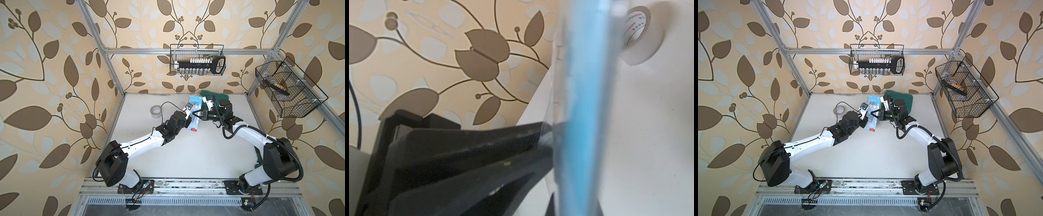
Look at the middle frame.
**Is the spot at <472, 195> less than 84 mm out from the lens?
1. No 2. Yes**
1. No

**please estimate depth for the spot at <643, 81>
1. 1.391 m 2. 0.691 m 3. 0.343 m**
3. 0.343 m

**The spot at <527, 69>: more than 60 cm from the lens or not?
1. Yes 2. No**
1. Yes

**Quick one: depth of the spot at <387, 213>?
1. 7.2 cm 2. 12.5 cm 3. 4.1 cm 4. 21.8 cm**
2. 12.5 cm

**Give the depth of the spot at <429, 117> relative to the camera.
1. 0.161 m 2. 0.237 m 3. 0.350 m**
1. 0.161 m

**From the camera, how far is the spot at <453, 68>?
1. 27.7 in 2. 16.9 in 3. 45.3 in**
1. 27.7 in

